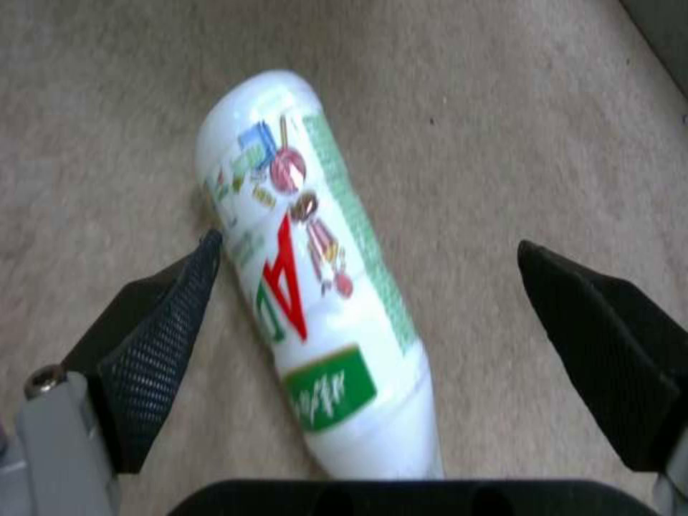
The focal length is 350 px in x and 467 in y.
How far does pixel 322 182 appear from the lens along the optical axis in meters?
0.122

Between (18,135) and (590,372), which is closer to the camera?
(590,372)

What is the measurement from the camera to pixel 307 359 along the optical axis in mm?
121

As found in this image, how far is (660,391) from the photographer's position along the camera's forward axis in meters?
0.069

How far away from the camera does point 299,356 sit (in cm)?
12.2

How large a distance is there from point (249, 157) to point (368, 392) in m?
0.073

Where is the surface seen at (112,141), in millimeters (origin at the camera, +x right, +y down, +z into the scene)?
(-96, -38, 143)

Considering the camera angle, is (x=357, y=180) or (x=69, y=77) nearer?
(x=69, y=77)

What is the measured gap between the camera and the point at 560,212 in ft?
0.879

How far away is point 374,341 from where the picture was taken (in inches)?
4.75

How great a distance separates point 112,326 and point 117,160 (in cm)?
8.7

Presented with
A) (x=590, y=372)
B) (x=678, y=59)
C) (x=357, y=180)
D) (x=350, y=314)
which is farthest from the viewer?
(x=678, y=59)

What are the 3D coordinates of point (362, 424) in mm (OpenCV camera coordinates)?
(7, 42, 119)

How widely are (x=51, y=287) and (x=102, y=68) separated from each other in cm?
7.3

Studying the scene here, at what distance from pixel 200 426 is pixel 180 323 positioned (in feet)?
0.196

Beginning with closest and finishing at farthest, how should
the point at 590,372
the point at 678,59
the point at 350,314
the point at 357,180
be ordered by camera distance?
the point at 590,372, the point at 350,314, the point at 357,180, the point at 678,59

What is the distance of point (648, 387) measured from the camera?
7.2 cm

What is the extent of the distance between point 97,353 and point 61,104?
0.111 meters

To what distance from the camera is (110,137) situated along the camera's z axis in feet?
0.471

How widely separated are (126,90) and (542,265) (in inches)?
6.75

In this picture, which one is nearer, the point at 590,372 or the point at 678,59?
the point at 590,372

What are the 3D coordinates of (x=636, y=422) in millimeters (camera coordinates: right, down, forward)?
(65, 26, 75)

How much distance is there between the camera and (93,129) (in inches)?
5.57
